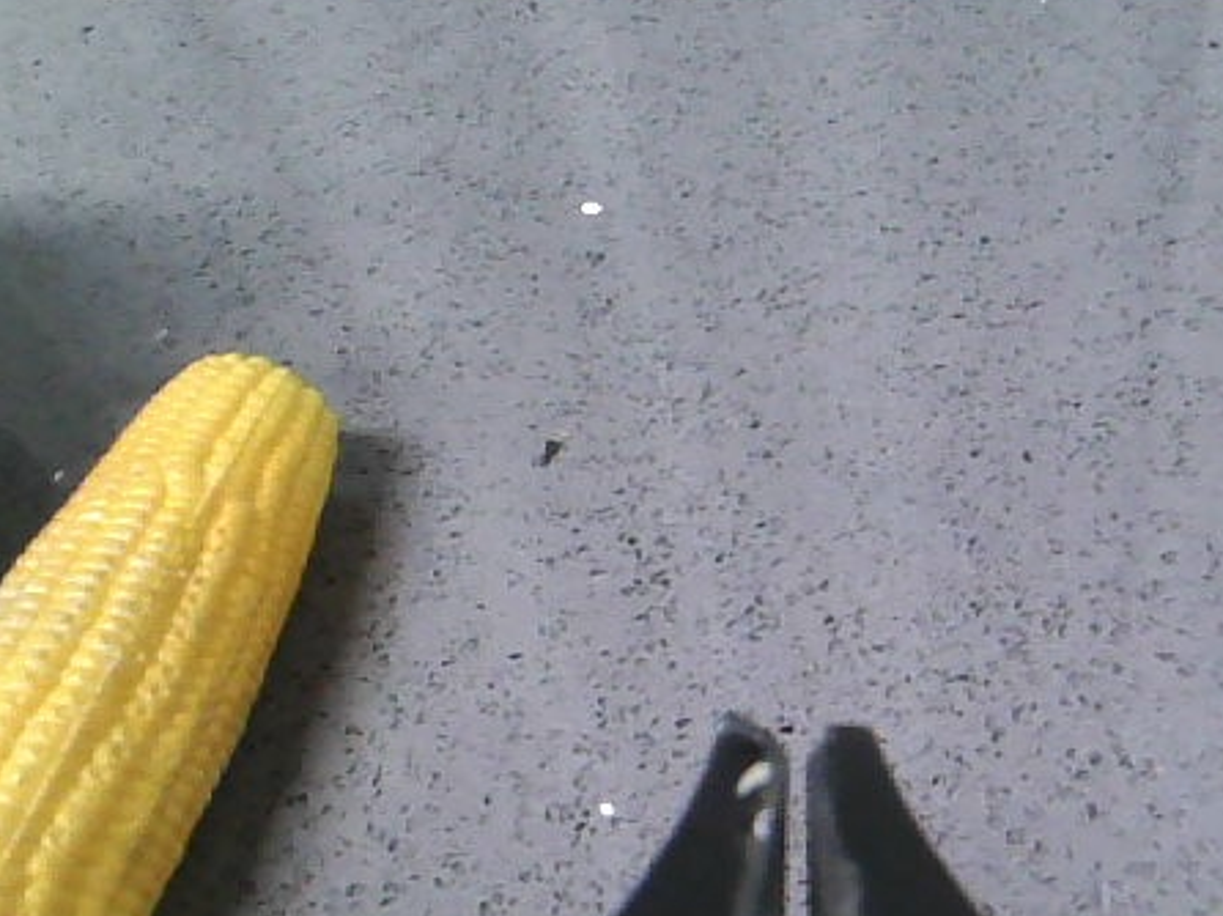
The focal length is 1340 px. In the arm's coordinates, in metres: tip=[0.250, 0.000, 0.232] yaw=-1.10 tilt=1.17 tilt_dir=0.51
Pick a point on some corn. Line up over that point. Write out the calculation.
Corn: pixel (75, 730)
Where the gripper would land: below the picture
Error right in the picture: about -0.127 m
Error up in the picture: about 0.070 m
Picture right, in the arm's axes = (cos(yaw), sin(yaw)) = (cos(-1.10), sin(-1.10)) = (0.454, -0.891)
Picture up, in the arm's axes = (-sin(yaw), cos(yaw)) = (0.891, 0.454)
Move = error right * picture right + error up * picture up = -0.127 * (0.454, -0.891) + 0.070 * (0.891, 0.454) = (0.005, 0.145) m
Goal = tip + move = (0.250, 0.000) + (0.005, 0.145) = (0.255, 0.145) m
Length of the move = sqrt(0.005^2 + 0.145^2) = 0.145 m
Lined up to begin with (within 0.02 m)? 0.145 >= 0.02, so no
